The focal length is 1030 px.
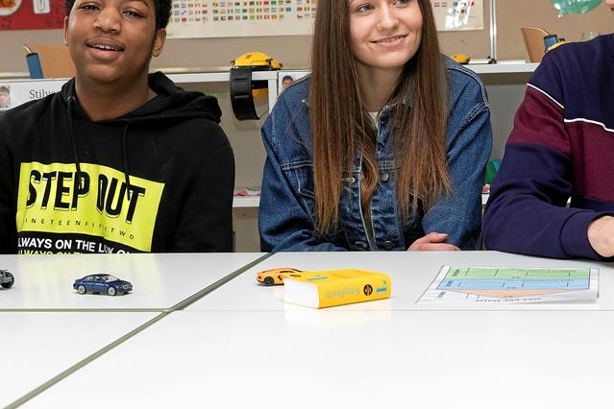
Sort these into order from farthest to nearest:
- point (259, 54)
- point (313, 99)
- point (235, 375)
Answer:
point (259, 54), point (313, 99), point (235, 375)

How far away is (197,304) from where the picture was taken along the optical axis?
4.26 feet

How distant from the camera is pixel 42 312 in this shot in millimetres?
1282

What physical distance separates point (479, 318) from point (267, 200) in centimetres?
100

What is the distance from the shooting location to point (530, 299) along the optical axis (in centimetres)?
122

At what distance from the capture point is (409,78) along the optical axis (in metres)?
2.11

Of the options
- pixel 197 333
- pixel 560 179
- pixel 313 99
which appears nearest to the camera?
pixel 197 333

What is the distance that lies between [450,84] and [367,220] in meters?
0.33

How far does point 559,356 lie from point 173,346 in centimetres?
39

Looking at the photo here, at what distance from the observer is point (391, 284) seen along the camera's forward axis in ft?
4.40

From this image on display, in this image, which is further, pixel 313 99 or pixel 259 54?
pixel 259 54

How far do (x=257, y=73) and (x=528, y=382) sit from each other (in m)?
2.16

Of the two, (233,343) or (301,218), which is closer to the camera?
(233,343)

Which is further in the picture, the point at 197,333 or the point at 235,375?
the point at 197,333

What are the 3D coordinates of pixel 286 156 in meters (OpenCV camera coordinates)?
(-0.04, -0.10, 2.08)

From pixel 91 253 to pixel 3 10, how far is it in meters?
1.80

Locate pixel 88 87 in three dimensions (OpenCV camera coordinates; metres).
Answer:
(-0.46, -0.25, 2.21)

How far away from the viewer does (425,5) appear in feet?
6.91

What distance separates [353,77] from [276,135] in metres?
0.20

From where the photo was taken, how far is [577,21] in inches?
121

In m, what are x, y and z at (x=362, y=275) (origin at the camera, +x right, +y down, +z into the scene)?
(0.07, 0.09, 1.31)

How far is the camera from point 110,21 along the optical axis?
219cm

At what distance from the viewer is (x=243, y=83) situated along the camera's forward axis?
2930mm
